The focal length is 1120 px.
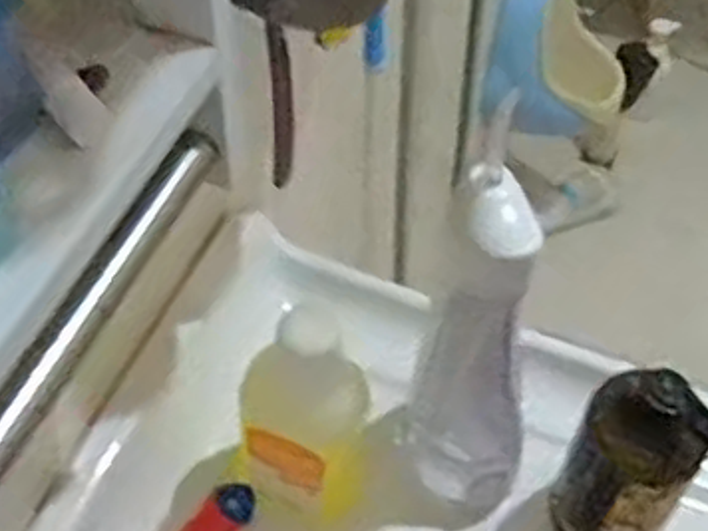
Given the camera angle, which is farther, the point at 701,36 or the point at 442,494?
the point at 701,36

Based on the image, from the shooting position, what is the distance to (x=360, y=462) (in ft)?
2.180

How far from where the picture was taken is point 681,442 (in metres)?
0.542

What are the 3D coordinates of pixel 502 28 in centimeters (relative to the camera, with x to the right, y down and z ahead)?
(21.0, -33.3, 156.2)

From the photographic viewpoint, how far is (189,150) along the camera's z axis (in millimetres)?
450

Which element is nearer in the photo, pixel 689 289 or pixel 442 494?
pixel 442 494

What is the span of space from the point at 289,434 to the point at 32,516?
14.1cm

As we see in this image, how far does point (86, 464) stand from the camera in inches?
24.26

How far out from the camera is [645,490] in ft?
1.852

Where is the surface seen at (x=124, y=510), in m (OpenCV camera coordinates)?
(-0.124, 0.134, 0.625)

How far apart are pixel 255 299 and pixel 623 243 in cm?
130.9

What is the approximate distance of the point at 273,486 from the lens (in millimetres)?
633

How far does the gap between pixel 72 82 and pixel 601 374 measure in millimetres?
410

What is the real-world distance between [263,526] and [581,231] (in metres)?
1.340

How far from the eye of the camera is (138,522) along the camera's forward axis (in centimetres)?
62.8

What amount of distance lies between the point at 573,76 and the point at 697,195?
17.75 inches

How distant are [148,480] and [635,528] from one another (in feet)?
0.882

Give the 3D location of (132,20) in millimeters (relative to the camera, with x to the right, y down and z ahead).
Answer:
(-80, -90, 417)

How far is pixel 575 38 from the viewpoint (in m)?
1.547

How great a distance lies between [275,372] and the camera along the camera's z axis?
0.552 metres
